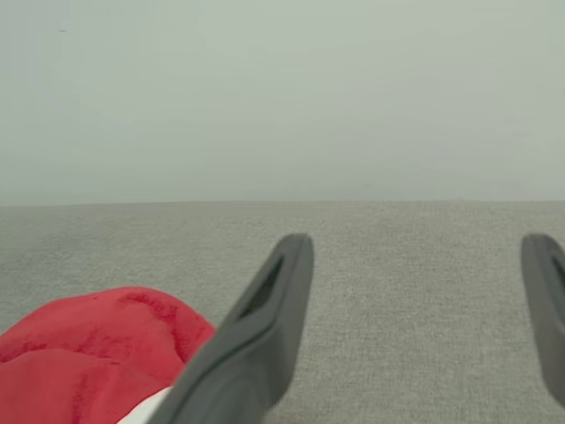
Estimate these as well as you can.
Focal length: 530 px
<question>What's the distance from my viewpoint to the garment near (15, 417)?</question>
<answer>About 25.5 centimetres</answer>
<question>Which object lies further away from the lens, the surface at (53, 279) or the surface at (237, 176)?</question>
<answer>The surface at (237, 176)</answer>
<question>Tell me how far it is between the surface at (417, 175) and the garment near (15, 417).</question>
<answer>About 53.6 centimetres</answer>
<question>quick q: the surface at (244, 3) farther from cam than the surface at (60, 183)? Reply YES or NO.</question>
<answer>NO</answer>
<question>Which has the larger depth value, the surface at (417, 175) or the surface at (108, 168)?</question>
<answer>The surface at (108, 168)</answer>
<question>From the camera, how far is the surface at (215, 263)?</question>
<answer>About 44.8 centimetres</answer>
